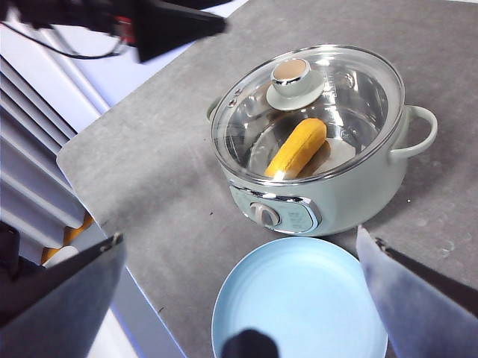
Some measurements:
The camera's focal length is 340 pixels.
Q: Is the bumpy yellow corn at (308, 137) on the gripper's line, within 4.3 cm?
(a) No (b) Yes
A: (a)
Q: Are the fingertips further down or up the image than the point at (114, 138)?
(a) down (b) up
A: (a)
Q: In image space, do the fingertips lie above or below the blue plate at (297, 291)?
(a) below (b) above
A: (b)
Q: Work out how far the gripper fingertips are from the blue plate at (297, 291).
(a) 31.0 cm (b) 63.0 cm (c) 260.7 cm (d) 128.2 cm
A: (a)
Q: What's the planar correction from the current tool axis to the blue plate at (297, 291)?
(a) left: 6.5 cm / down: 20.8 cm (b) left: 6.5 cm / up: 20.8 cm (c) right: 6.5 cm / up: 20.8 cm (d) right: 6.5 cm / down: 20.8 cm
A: (d)
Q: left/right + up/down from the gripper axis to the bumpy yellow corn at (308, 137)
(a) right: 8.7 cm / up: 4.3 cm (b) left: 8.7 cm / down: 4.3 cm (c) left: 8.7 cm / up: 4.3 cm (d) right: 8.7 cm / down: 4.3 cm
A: (d)
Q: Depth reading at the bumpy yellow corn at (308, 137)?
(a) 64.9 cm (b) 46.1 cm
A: (b)
